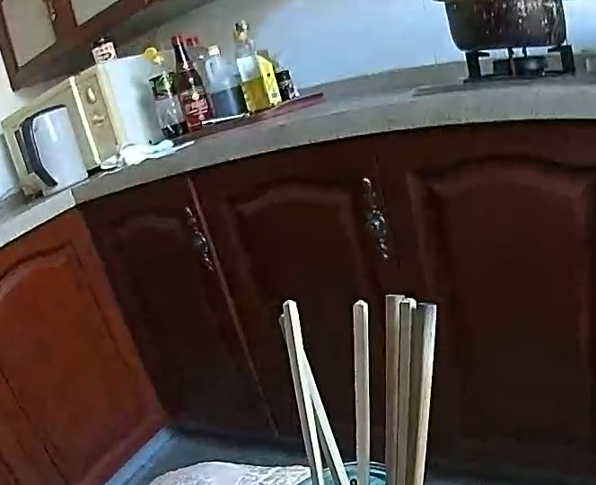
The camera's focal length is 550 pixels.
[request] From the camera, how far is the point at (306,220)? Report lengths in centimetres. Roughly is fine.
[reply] 103 cm.
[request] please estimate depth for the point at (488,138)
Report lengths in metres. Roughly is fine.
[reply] 0.80 m.
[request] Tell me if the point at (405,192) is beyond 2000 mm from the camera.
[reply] No.
